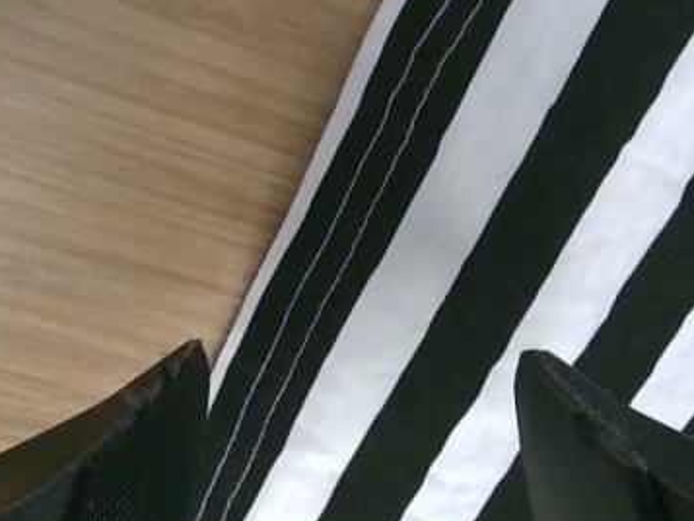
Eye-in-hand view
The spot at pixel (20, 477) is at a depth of 84 millimetres.
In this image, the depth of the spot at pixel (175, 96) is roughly 153 millimetres.
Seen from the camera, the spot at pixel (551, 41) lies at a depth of 154 millimetres.
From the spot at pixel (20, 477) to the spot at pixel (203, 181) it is 85 millimetres.
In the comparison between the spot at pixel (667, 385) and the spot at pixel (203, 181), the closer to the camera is the spot at pixel (203, 181).
